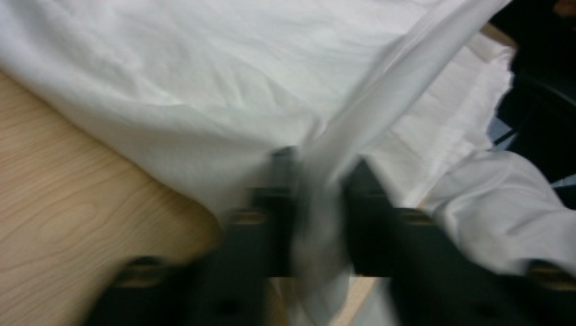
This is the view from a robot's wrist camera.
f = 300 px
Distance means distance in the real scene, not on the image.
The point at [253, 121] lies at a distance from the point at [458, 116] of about 8.4 inches.
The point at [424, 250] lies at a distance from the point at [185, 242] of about 4.0 inches.
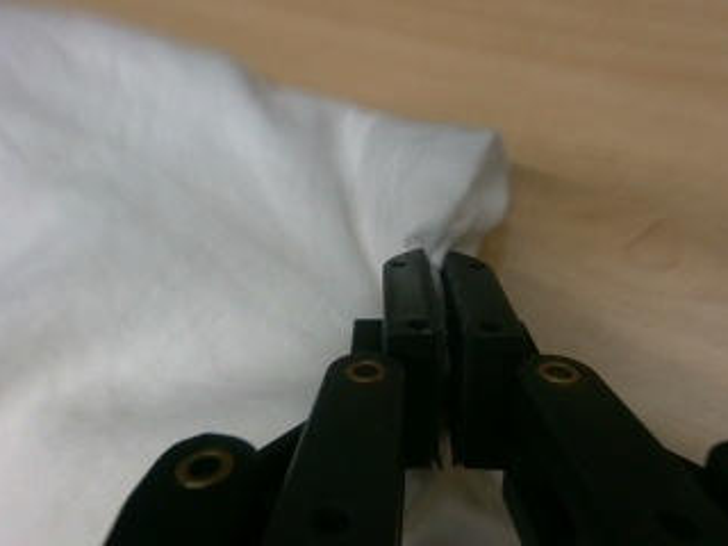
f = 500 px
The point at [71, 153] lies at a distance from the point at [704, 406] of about 9.3 inches.
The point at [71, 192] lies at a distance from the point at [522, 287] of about 6.9 inches.
